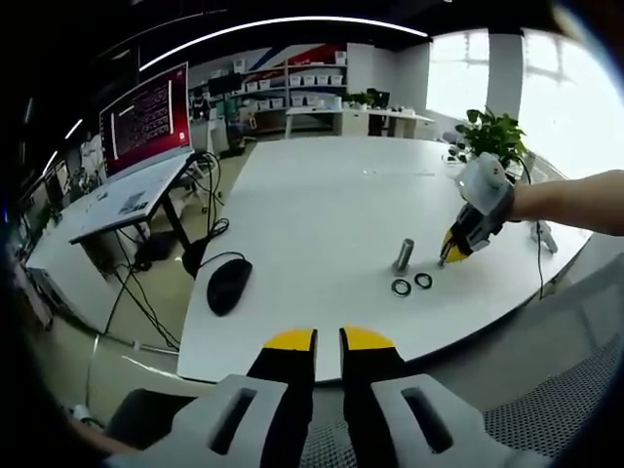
Query: How much more distant than pixel column 316, row 413 is pixel column 381, row 155 (cm)? Tell me briefly.
Result: Pixel column 381, row 155 sits 67.3 centimeters further back.
Query: How much more distant than the large white rounded table at column 322, row 223 is pixel column 311, row 68 (cm)? Tell me briefly.
Result: Pixel column 311, row 68 sits 322.9 centimeters further back.
Query: How much more distant than pixel column 307, row 265 is pixel column 154, row 291 (cm)? Tell me briefly.
Result: Pixel column 154, row 291 sits 82.8 centimeters further back.
Query: How much more distant than pixel column 492, row 201 is pixel column 298, row 67 (cm)? Tell me briefly.
Result: Pixel column 298, row 67 sits 344.2 centimeters further back.
Query: How distant is the large white rounded table at column 322, row 223 from pixel column 316, row 413 (cm)? Tell me briefly.
Result: Roughly 37.2 centimeters in a straight line.
Query: Find the distance between pixel column 381, row 155 and pixel column 298, row 67. [cm] Tell me briefly.
Result: About 468.1 centimeters, straight-line.
